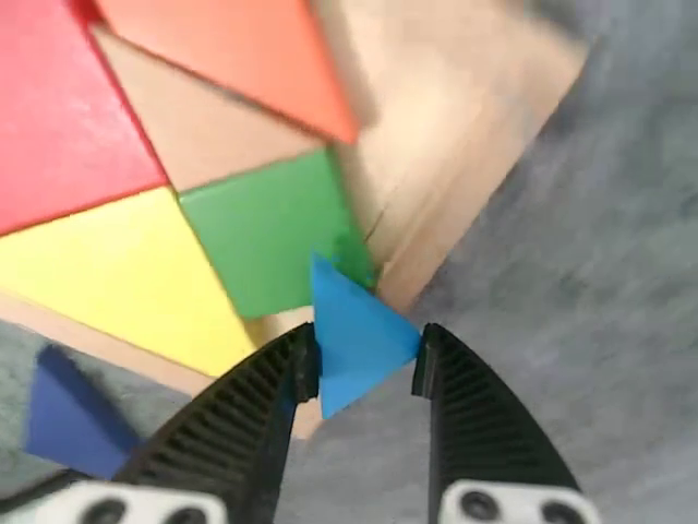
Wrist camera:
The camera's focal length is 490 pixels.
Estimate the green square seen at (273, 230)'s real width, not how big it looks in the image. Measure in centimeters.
3.6 centimeters.
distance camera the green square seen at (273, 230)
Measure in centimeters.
11.2 centimeters.
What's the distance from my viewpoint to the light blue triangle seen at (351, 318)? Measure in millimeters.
113 millimeters.
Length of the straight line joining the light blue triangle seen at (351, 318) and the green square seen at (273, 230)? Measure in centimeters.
2.7 centimeters.
